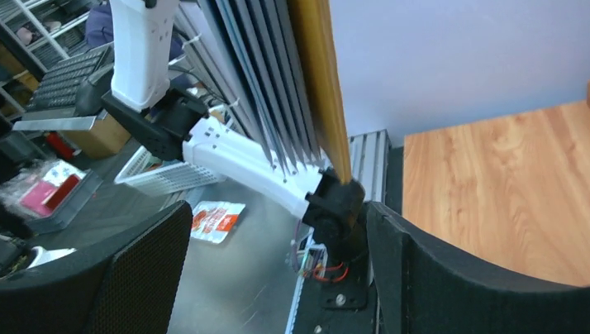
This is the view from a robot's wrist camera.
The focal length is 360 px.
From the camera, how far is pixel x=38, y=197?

305.8 cm

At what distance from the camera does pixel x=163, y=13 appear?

37.0 cm

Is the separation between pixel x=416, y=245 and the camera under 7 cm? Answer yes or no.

no

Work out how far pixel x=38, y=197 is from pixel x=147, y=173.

286.8 cm

